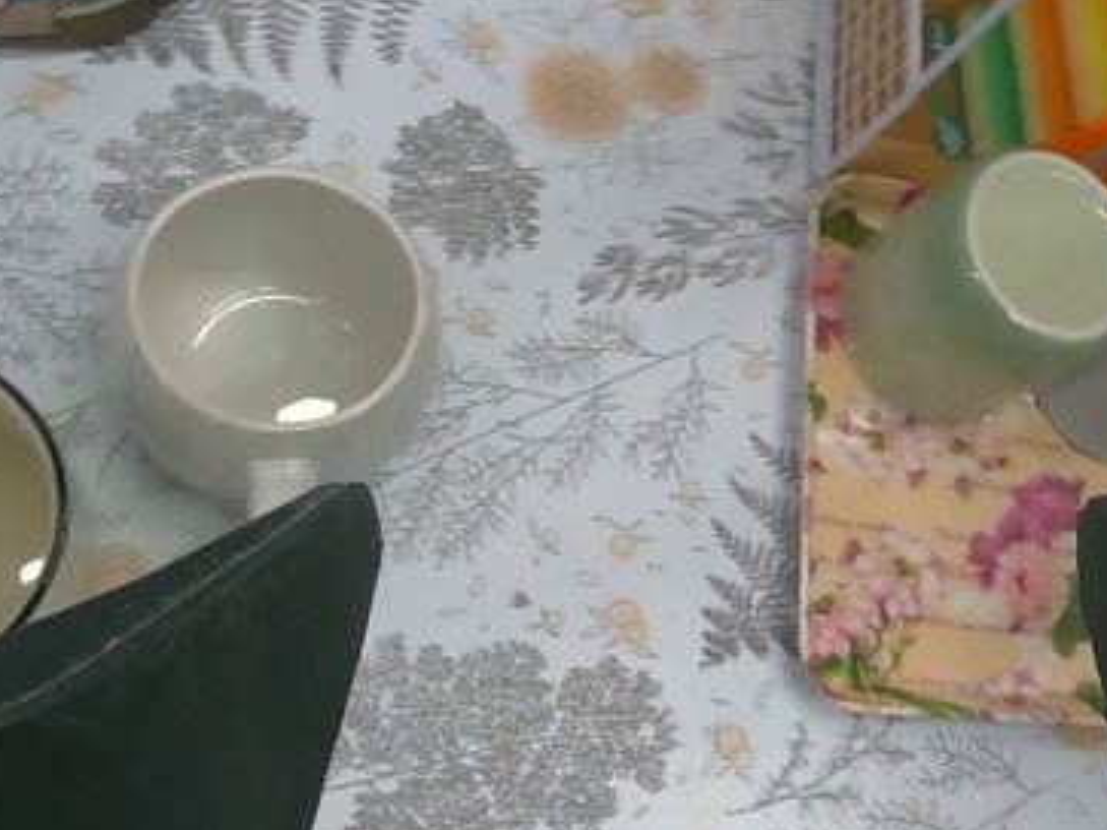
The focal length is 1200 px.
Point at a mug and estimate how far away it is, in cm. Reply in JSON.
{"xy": [275, 300], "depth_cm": 41.0}
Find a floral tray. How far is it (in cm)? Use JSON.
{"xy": [937, 575], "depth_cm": 47.0}
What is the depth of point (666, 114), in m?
0.483
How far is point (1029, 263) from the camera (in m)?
0.413
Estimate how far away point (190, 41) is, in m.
0.421
